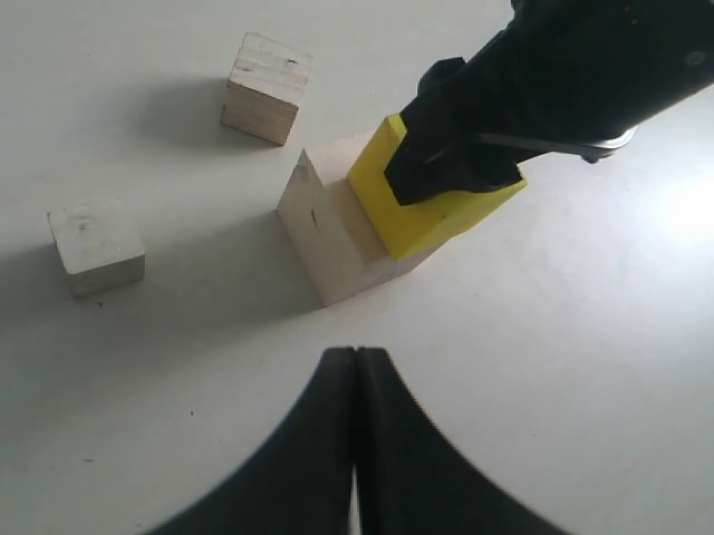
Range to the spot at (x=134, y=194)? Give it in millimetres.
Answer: Looks like 360 mm.
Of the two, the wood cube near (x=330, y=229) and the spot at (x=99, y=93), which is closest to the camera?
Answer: Pretty sure it's the wood cube near (x=330, y=229).
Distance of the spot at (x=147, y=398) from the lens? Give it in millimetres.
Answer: The spot at (x=147, y=398) sits about 313 mm away.
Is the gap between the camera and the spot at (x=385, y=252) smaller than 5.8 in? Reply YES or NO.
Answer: NO.
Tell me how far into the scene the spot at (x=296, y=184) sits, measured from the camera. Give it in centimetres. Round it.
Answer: Looks like 35 cm.
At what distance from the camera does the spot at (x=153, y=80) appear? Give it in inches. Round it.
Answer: Somewhere near 16 in.
